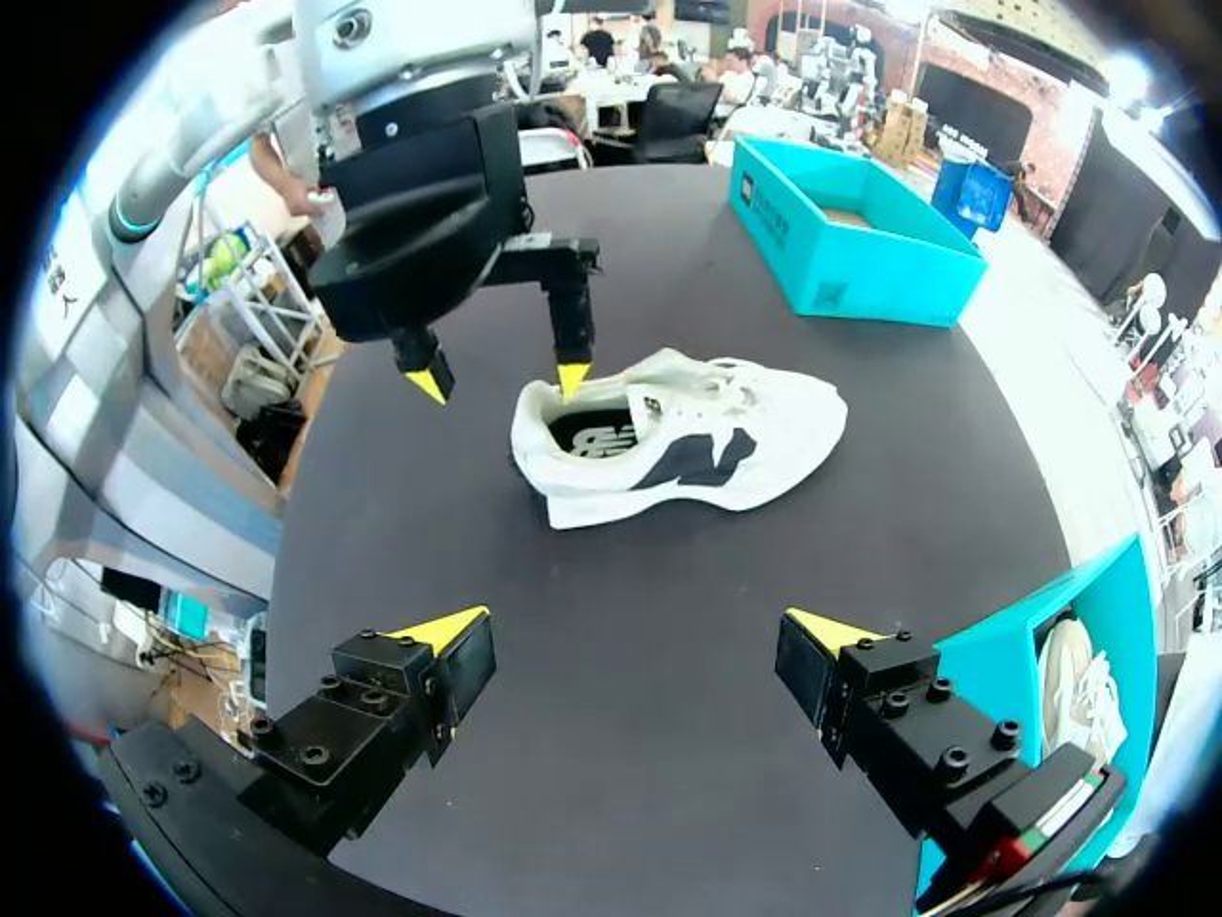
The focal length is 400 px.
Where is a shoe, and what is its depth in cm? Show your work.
Position in the image: (728, 434)
Opposite edges: (671, 349), (686, 497)
Size in the image = sqrt((686 - 671)**2 + (497 - 349)**2) = 149 px
Actual size ~ 11.7 cm
Distance from the camera = focal length * actual size / size in the image = 400 * 11.7 / 149 = 31.4 cm
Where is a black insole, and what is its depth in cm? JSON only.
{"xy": [592, 434], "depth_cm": 32.4}
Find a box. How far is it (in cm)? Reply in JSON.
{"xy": [905, 266], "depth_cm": 37.3}
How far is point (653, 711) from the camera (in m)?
0.26
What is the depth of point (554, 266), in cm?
16.7
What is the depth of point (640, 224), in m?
0.58
